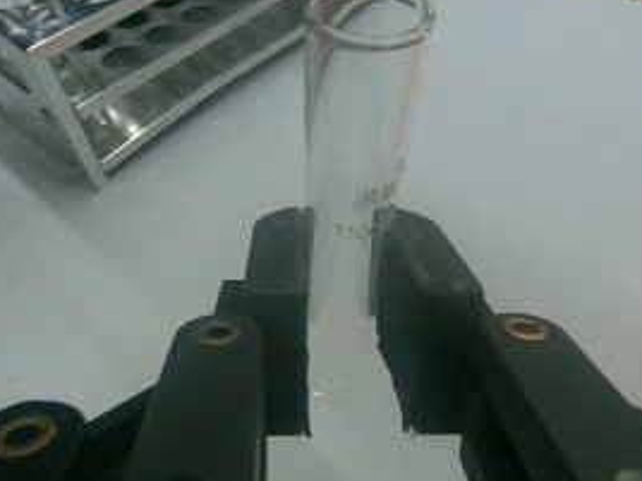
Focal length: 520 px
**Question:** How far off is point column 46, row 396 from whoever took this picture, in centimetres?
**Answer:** 17.8 cm

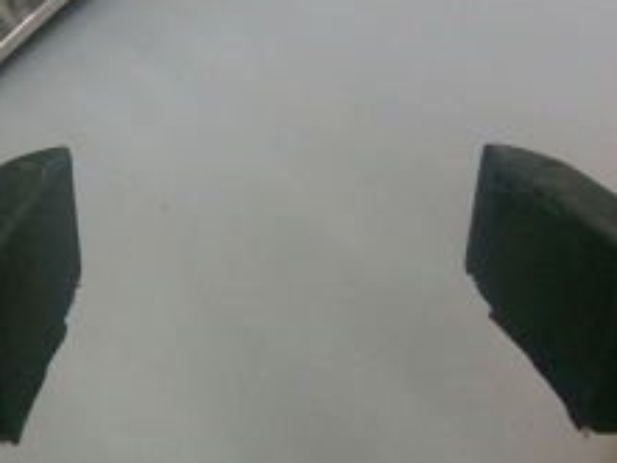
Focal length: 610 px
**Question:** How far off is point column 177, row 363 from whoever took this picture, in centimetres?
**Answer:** 17.9 cm

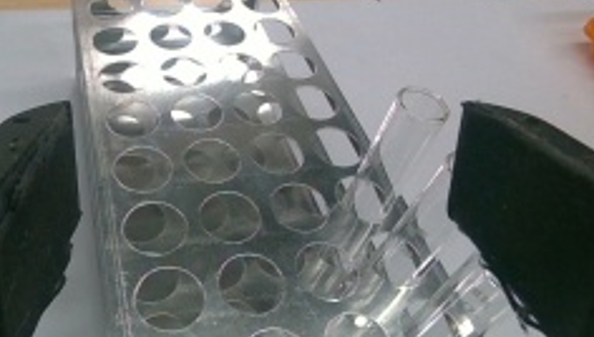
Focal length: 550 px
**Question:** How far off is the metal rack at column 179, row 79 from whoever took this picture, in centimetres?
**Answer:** 20.7 cm

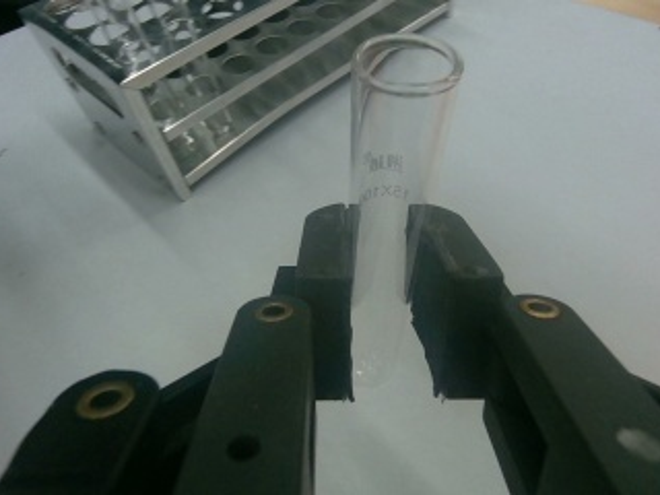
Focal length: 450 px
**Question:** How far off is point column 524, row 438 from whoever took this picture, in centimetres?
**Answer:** 6.5 cm

